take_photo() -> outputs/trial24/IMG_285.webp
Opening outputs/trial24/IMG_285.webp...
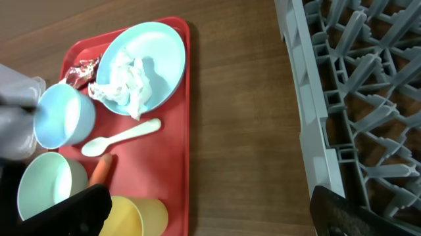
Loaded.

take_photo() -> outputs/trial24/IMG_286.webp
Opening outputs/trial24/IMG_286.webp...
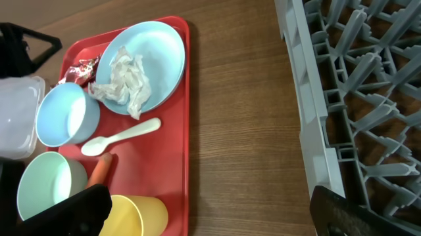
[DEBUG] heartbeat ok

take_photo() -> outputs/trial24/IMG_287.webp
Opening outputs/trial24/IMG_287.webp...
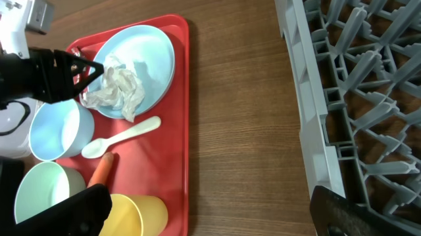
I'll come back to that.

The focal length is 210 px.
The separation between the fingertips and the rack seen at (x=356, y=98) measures twenty-seven centimetres.
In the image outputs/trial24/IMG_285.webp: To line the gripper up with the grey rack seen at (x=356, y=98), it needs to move nineteen centimetres right.
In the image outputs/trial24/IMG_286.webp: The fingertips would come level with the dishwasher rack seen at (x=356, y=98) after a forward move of nineteen centimetres.
